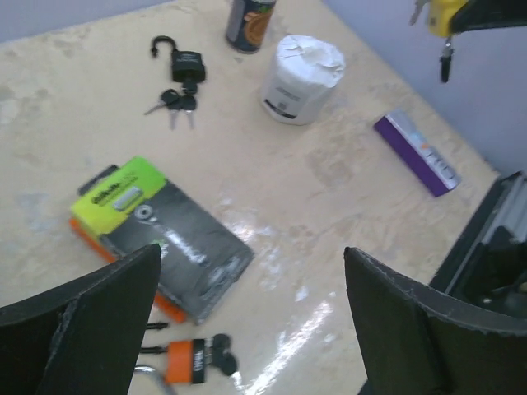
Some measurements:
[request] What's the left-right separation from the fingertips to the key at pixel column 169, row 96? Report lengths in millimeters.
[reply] 146 millimeters left.
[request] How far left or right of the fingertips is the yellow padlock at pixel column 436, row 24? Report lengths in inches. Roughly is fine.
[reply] 7 inches right.
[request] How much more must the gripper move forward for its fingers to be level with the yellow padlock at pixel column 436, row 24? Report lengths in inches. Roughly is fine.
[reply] Approx. 9 inches.
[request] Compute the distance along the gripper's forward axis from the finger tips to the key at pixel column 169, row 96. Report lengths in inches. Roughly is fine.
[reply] Approx. 15 inches.
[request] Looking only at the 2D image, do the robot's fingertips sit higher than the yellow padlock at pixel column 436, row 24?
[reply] No.
